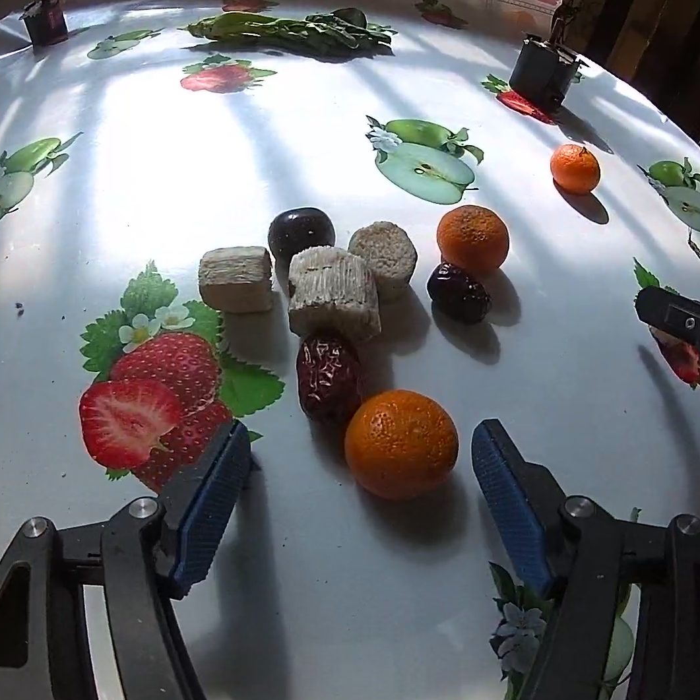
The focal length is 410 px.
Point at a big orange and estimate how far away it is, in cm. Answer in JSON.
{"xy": [400, 445], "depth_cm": 10.6}
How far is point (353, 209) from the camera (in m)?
0.191
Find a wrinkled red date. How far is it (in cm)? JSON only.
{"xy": [328, 379], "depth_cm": 12.2}
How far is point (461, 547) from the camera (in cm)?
11.4
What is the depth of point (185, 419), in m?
0.124
